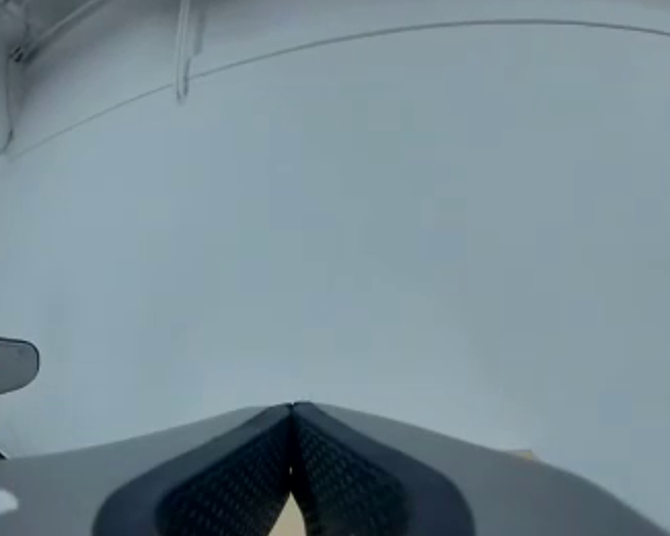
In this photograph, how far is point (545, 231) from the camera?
78.1 centimetres

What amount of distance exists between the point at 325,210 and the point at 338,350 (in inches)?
15.72

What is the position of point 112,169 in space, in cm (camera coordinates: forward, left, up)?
(108.9, 94.0, 41.7)

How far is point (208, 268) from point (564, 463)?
1194 mm

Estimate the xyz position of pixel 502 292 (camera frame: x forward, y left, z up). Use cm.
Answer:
(78.4, -44.4, -6.7)

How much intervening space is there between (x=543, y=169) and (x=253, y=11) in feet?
4.191

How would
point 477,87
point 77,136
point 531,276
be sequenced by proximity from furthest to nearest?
point 77,136
point 477,87
point 531,276

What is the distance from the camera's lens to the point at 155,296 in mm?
966

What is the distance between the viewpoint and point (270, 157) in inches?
37.52

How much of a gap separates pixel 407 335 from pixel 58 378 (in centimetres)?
141.9

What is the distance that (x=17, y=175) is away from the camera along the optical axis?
1.267m

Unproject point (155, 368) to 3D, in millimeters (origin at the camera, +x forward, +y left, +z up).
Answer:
(929, 601, -349)

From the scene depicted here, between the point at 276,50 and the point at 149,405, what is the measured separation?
1376mm

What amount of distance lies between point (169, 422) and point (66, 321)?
2.184 feet

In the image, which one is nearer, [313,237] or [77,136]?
[313,237]

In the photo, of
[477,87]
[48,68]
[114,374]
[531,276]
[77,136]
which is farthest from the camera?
[48,68]

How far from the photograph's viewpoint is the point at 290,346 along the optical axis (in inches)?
34.03

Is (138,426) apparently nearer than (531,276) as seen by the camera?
No

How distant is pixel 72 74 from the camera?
49.54 inches

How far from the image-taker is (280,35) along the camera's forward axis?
101.8 centimetres

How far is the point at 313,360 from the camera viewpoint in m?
0.849

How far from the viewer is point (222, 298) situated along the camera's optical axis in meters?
0.919

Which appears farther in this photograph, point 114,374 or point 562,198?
point 114,374
